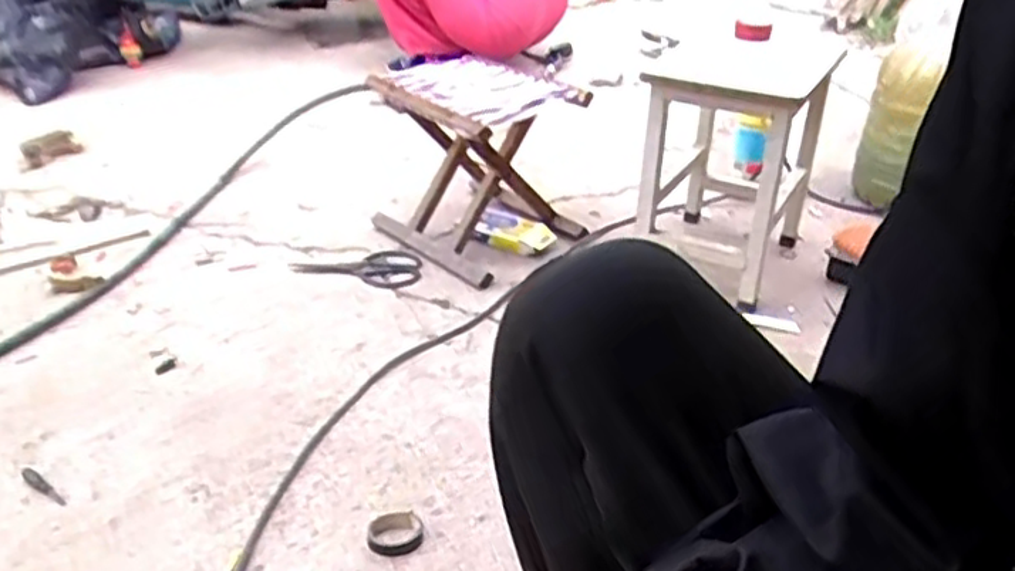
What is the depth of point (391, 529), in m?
0.924
